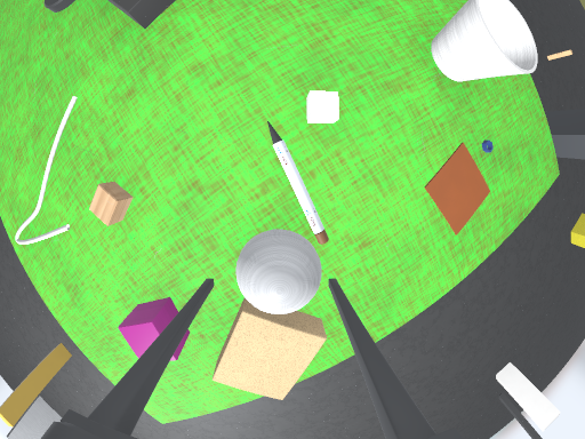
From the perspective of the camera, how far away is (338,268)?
229 millimetres

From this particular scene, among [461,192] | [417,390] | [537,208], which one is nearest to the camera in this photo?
[461,192]

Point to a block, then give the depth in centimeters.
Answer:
(322, 106), 17.6 centimeters

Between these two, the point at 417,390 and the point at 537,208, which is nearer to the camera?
the point at 537,208

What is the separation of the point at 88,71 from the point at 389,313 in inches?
16.84

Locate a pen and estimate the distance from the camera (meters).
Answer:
(298, 186), 0.200 meters

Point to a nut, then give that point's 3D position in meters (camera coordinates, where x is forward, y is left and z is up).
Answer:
[489, 145], at (0.209, -0.223, 0.083)

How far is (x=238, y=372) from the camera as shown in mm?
210

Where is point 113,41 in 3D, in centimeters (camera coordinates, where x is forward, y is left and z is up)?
(16.4, 18.9, 18.8)

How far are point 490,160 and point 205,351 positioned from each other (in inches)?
15.57

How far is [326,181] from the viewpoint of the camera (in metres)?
0.21

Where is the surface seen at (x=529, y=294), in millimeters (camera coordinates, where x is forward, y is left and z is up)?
(1073, -1611, -508)

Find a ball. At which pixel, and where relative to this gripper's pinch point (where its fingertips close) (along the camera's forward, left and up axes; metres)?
(279,271), offset (0.003, -0.006, 0.007)

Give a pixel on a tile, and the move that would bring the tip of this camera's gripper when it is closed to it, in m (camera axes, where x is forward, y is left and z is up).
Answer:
[458, 189], offset (0.063, -0.189, 0.073)

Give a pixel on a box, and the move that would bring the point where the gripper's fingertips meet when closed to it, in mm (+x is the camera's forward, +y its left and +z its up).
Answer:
(267, 350), offset (51, 9, -80)

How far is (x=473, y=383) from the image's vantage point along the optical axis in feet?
3.98

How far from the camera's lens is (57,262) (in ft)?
0.69

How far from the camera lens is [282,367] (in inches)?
8.33

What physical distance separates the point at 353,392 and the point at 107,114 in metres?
1.47

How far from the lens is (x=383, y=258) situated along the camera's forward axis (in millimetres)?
230

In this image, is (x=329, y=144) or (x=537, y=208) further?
(x=537, y=208)

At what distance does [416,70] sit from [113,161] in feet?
1.02

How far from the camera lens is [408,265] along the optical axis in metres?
0.23
